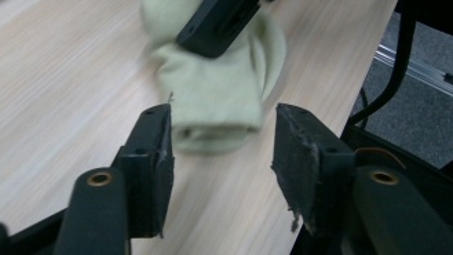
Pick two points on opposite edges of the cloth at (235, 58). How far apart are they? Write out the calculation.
True size ~ 7.5 cm
Endpoints: (158, 79), (285, 46)
Size in the image = sqrt((285 - 158)**2 + (79 - 46)**2) = 131 px
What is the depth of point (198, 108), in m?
0.14
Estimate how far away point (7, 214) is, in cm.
12.2
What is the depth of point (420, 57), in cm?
103.5
